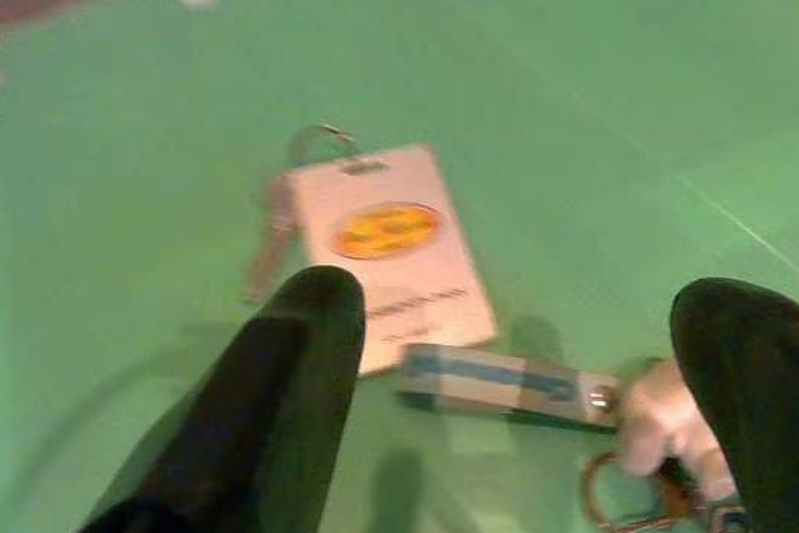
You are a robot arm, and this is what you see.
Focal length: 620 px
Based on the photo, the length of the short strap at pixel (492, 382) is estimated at 0.061 meters.
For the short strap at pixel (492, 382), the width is 0.016 meters.
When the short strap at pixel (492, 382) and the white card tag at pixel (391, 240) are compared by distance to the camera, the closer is the short strap.
